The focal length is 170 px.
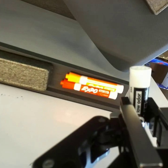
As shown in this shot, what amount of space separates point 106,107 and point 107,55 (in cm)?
19.1

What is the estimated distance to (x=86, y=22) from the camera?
0.47 metres

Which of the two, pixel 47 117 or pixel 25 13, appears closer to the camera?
pixel 47 117

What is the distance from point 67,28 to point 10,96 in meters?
0.67

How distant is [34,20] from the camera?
2.817 ft

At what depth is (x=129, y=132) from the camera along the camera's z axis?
0.311 ft

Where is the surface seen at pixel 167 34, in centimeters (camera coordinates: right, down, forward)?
(21.9, -13.2, 42.8)

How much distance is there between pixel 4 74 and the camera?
13.26 inches

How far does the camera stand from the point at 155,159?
7.1 centimetres

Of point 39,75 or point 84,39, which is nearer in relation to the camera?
point 39,75

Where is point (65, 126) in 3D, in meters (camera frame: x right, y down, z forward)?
(-0.031, 0.075, 0.307)

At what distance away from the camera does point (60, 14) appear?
1.19 metres

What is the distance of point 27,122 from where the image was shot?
29.5 cm

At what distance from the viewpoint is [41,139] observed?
272 mm

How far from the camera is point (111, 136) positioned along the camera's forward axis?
0.380ft

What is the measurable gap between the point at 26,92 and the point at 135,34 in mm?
308

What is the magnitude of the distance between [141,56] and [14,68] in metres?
0.32

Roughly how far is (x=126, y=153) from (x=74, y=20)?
1179 mm

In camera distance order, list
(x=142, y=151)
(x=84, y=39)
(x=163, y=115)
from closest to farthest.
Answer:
(x=142, y=151)
(x=163, y=115)
(x=84, y=39)

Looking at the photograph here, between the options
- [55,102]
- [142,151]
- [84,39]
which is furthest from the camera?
[84,39]

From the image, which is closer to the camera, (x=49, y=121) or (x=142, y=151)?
(x=142, y=151)

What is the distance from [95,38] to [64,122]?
0.28 m

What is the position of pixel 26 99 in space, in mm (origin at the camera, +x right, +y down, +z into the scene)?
(-107, 29, 343)
